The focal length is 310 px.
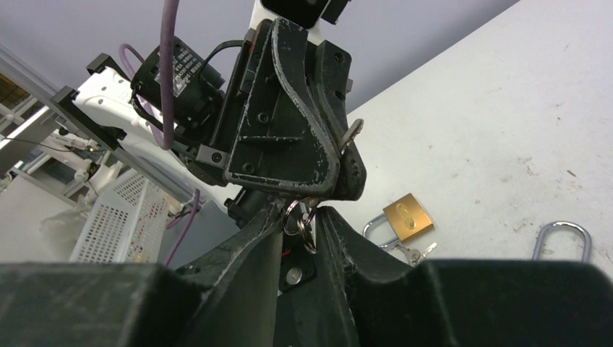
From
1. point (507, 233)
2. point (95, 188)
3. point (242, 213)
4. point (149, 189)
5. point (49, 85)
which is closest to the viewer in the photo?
point (507, 233)

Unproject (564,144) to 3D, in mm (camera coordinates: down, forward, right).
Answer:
(-38, 411, 345)

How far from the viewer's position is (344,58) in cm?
19.9

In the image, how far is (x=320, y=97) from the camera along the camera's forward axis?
166 millimetres

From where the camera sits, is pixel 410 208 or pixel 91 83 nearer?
pixel 91 83

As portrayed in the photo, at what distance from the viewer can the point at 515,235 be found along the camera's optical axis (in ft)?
1.230

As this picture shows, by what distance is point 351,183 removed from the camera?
0.121 metres

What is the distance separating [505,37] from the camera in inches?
23.59

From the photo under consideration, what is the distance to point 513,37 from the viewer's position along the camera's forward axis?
58.6cm

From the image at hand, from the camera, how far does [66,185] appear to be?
8.238ft

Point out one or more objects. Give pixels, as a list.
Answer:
- key ring (301, 220)

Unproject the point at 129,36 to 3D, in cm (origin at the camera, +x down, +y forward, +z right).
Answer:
(-25.4, 57.8, -32.6)

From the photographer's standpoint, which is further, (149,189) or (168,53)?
(149,189)

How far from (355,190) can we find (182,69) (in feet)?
0.588

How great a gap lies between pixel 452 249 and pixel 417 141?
218 millimetres

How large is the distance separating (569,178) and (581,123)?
0.300ft

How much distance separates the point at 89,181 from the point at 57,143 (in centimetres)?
17.9

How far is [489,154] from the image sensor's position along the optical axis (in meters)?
0.462
